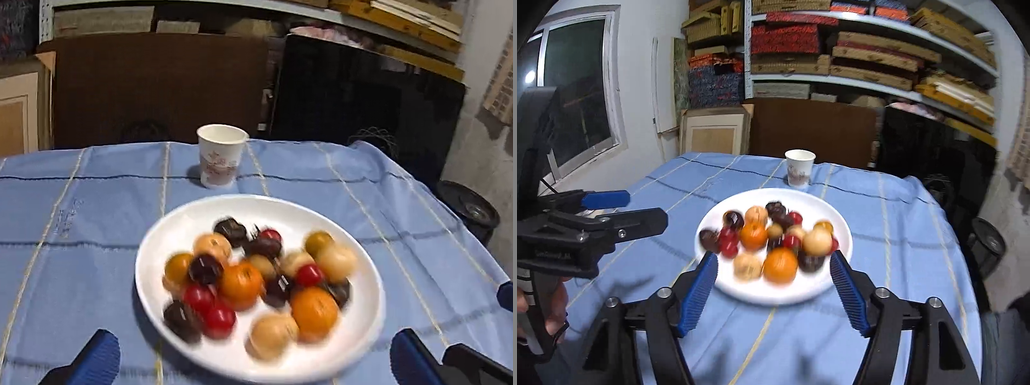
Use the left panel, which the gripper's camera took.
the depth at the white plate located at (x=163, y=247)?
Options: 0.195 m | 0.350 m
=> 0.350 m
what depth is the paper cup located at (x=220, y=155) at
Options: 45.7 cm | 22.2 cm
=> 45.7 cm
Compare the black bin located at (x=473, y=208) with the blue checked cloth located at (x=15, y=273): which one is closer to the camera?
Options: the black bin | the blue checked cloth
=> the blue checked cloth
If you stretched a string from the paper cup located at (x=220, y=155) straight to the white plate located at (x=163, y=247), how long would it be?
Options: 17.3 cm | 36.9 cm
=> 17.3 cm
